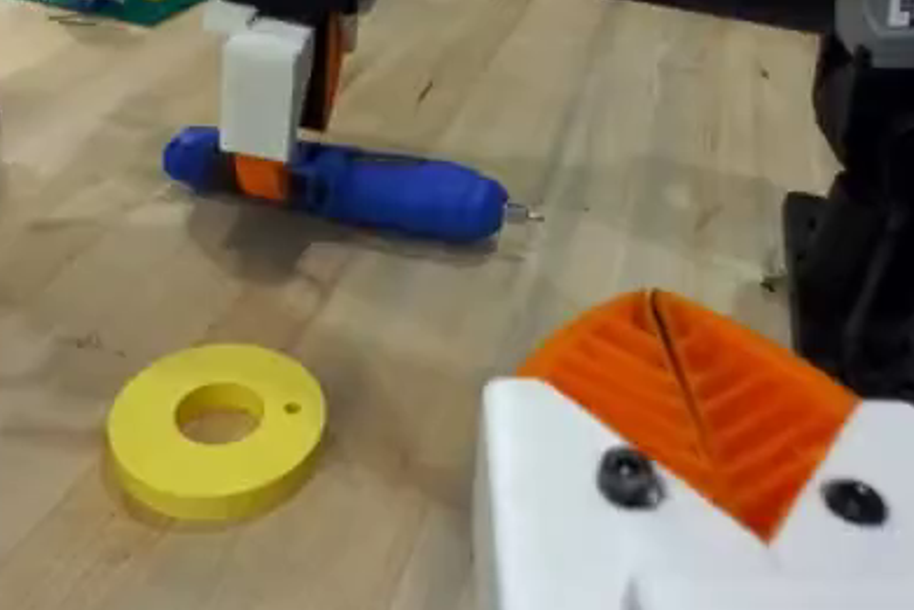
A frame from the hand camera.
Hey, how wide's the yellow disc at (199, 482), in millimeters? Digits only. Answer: 85
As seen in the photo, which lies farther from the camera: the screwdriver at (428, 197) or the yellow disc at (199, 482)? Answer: screwdriver
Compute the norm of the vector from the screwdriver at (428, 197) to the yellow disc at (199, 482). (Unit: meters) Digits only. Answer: 0.215
